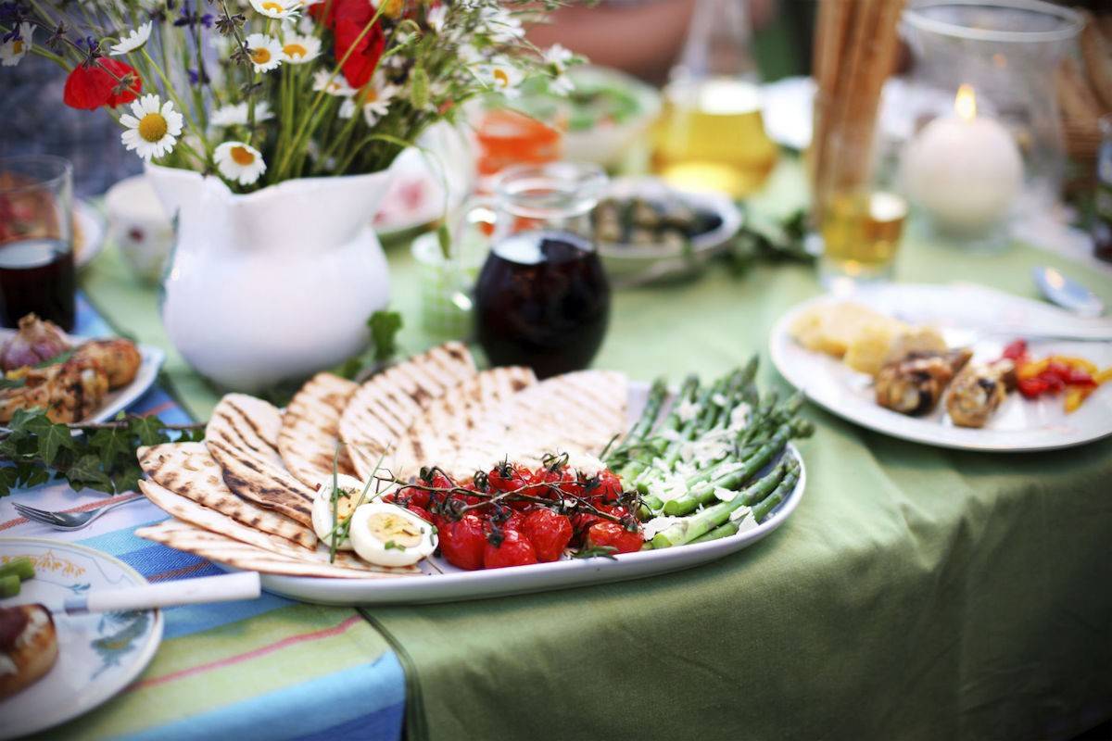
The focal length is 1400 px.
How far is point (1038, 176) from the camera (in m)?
1.289
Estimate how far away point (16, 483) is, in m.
0.867
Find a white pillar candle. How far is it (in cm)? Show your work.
Position in the image: (963, 169)
Endpoints: (958, 89), (971, 234)
Size in pixels = √((971 - 958)² + (234 - 89)²) = 146 px
True size ≈ 13.2 cm
Distance from the camera = focal length · true size / size in pixels = 1400 · 13.2 / 146 = 126.6 cm
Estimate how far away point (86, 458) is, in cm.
87.3
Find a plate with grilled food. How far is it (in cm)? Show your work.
Position in the image: (480, 481)
Endpoints: (152, 497), (797, 464)
Size in pixels = √((797 - 152)² + (497 - 464)²) = 646 px
True size ≈ 38.9 cm
Distance from the camera = focal length · true size / size in pixels = 1400 · 38.9 / 646 = 84.3 cm
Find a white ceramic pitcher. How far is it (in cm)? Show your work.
Position in the image: (271, 273)
Endpoints: (162, 302), (380, 244)
Size in pixels = √((380 - 162)² + (302 - 244)²) = 226 px
True size ≈ 15.5 cm
Distance from the camera = focal length · true size / size in pixels = 1400 · 15.5 / 226 = 96.0 cm
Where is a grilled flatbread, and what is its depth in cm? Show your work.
Position in the image: (251, 553)
Endpoints: (135, 531), (416, 573)
Size in pixels = √((416 - 135)² + (573 - 531)²) = 284 px
True size ≈ 15.6 cm
Distance from the camera = focal length · true size / size in pixels = 1400 · 15.6 / 284 = 76.9 cm
